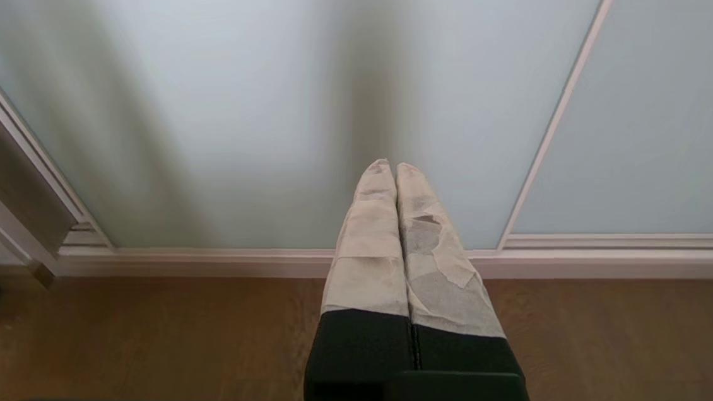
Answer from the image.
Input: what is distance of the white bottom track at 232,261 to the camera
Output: ~34.1 inches
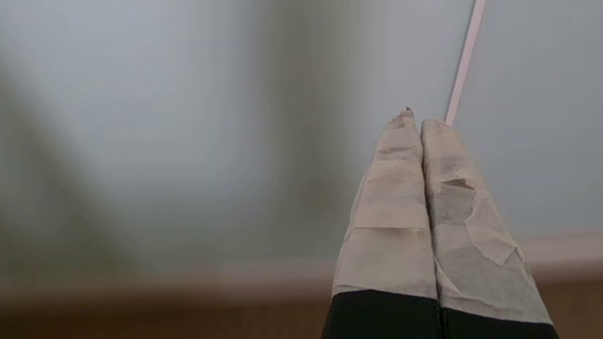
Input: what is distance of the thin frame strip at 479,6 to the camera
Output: ~20.0 inches
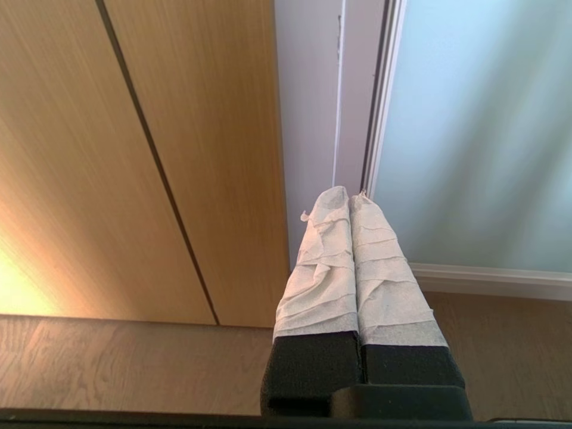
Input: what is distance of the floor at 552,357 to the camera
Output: ~30.8 inches
